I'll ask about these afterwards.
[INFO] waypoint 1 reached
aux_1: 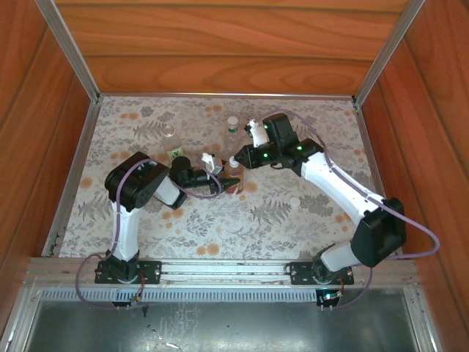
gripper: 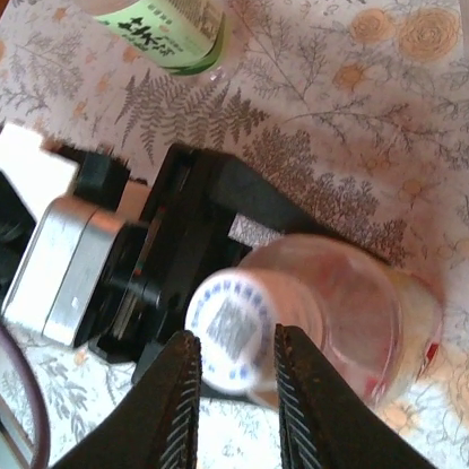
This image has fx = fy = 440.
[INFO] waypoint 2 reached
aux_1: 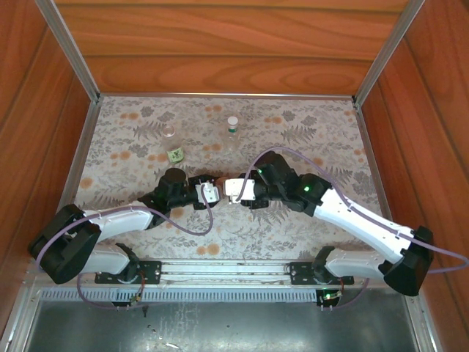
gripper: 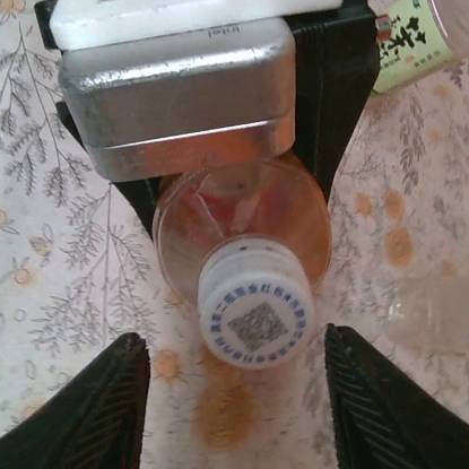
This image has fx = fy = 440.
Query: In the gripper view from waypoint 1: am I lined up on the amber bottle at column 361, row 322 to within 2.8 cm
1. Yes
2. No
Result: 2
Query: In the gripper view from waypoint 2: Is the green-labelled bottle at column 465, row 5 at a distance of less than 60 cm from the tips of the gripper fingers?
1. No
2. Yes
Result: 2
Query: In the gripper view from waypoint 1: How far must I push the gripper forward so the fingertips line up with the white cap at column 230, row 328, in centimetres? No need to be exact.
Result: 1 cm.
